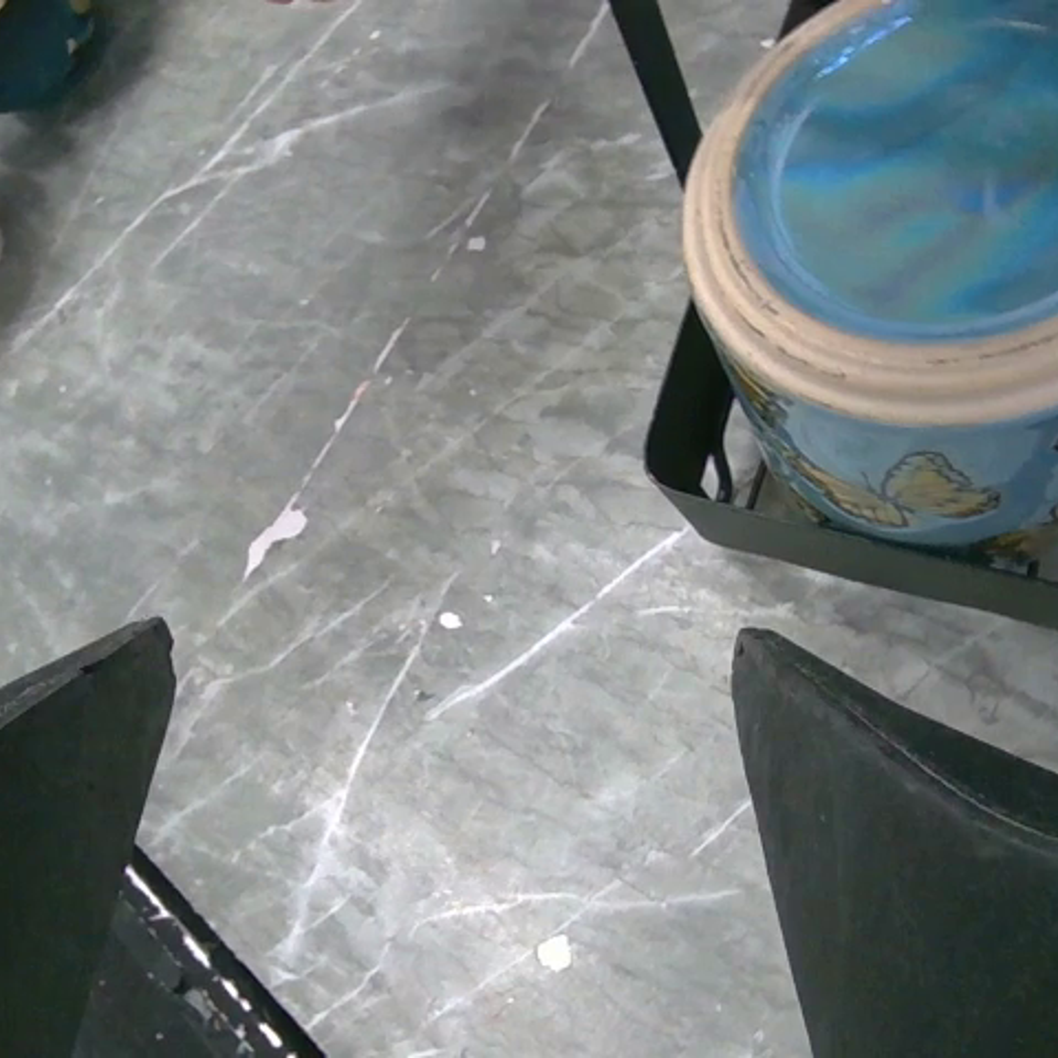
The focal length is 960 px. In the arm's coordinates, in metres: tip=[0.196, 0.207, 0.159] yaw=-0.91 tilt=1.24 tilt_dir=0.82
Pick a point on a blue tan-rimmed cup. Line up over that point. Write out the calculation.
Blue tan-rimmed cup: at (966, 243)
Where the gripper would land: (688, 740)
Gap right in the picture: about 0.082 m
Gap up in the picture: about 0.055 m
Picture right, in the arm's axes = (cos(yaw), sin(yaw)) = (cos(-0.91), sin(-0.91)) = (0.614, -0.790)
Picture up, in the arm's axes = (-sin(yaw), cos(yaw)) = (0.790, 0.614)
Move = gap right * picture right + gap up * picture up = 0.082 * (0.614, -0.790) + 0.055 * (0.790, 0.614) = (0.094, -0.031) m
Target = tip + move = (0.196, 0.207) + (0.094, -0.031) = (0.290, 0.176) m
Distance to move = sqrt(0.094^2 + (-0.031)^2) = 0.099 m
Lined up before the move (within 0.02 m)? 0.099 >= 0.02, so no
